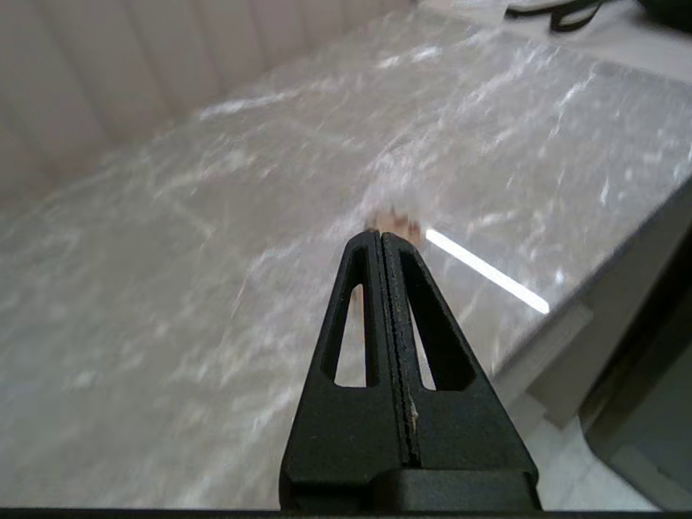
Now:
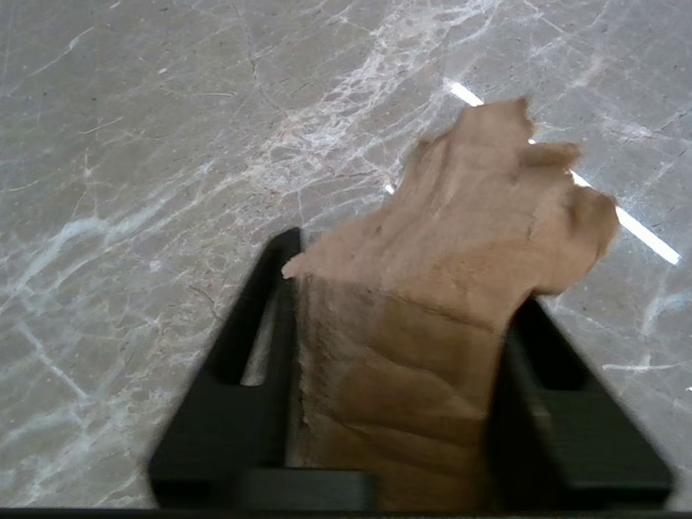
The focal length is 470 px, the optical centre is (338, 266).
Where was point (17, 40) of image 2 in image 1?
[236, 199]
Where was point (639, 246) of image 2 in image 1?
[444, 247]
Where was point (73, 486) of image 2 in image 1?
[279, 312]
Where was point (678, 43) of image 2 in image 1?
[462, 192]
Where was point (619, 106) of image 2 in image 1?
[442, 211]
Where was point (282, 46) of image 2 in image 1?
[333, 198]
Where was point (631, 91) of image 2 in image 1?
[446, 207]
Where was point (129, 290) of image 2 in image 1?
[289, 267]
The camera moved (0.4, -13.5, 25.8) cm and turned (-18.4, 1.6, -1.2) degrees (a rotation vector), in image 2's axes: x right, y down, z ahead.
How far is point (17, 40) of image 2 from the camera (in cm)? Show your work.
Same point in image 1: (236, 199)
Lens distortion: small
Corrected for the turn = (236, 199) rotated by (18.4, -1.6, 1.2) degrees = (214, 28)
Shift in x = 214 − 17 = 197 px
Pixels from centre = 214 − 338 = -124 px
Depth = (focal length × move right − pixels from centre × move ahead) ÷ shift = (470 × 0.4 − (-124) × 25.8) ÷ 197 = (188 − (-3199.2)) ÷ 197 = 3387.2 ÷ 197 = 17.2 cm
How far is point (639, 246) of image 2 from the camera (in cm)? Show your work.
Same point in image 1: (444, 247)
Lens distortion: small
Corrected for the turn = (444, 247) rotated by (18.4, -1.6, 1.2) degrees = (439, 91)
Shift in x = 439 − 639 = -200 px
Pixels from centre = 439 − 338 = 101 px
Depth = (focal length × move right − pixels from centre × move ahead) ÷ shift = (470 × 0.4 − 101 × 25.8) ÷ (-200) = (188 − 2605.8) ÷ (-200) = -2417.8 ÷ (-200) = 12.1 cm
